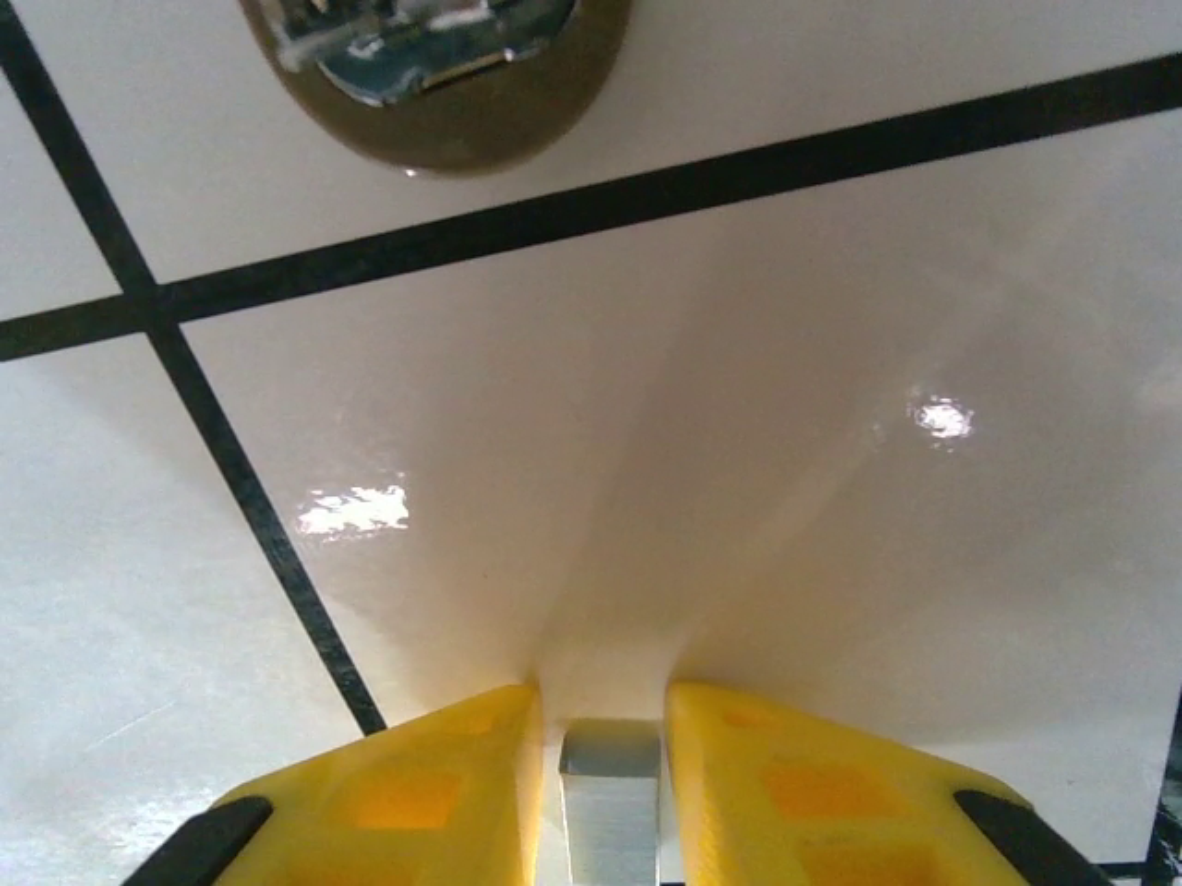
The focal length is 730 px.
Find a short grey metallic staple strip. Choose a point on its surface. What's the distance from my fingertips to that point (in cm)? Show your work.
Where the fingertips would meet: at (606, 719), depth ≈ 9.3 cm
Short grey metallic staple strip: at (610, 822), depth ≈ 9.5 cm
Forward = object depth − fingertip depth = 9.5 − 9.3 = 0.2 cm
Right of the fingertips ≈ 0.1 cm
Down from the fingertips ≈ 1.4 cm
Straight-line distance = √(forward² + right² + down²) = √(0.2² + 0.1² + 1.4²) = 1.4 cm
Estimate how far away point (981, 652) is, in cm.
8.2
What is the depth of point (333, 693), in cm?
9.5
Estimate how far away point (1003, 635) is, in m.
0.081
